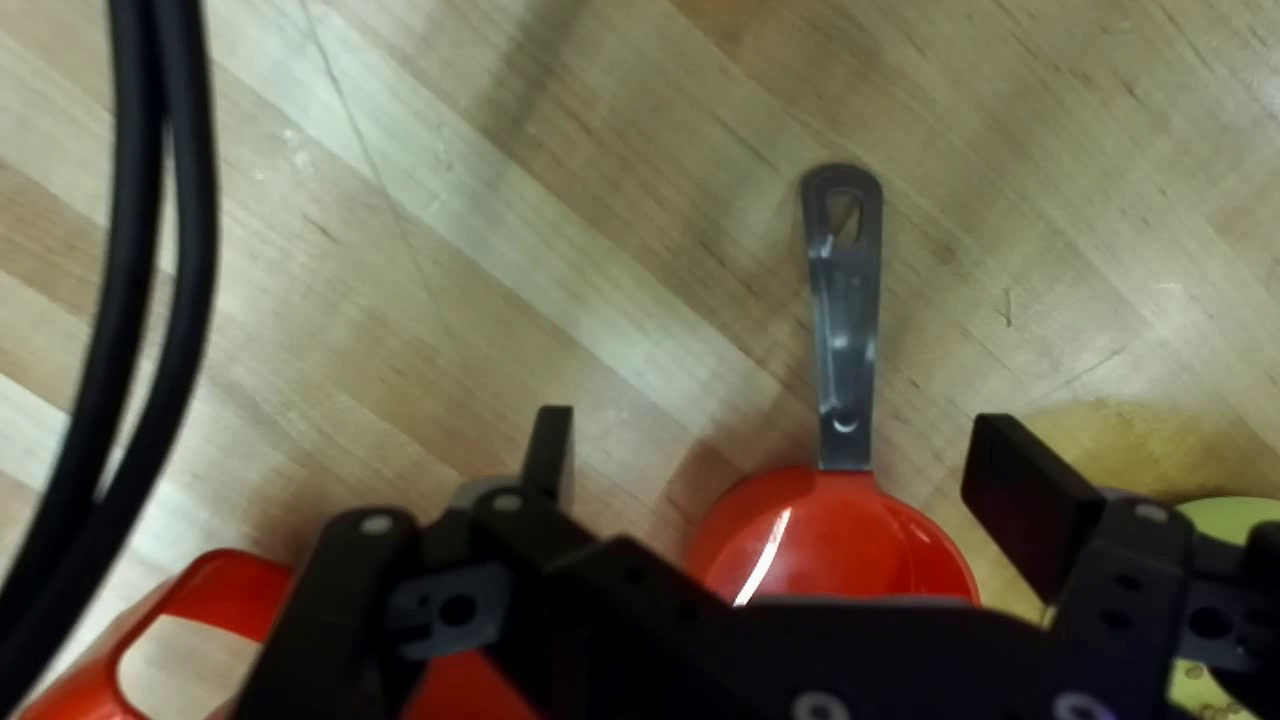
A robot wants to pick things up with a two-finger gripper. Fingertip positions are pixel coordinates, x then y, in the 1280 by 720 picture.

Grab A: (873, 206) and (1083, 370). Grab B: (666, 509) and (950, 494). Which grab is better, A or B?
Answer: B

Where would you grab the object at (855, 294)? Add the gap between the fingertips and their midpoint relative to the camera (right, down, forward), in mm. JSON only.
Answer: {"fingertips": [[696, 476], [946, 513]], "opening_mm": 73, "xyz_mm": [51, 38, 206]}

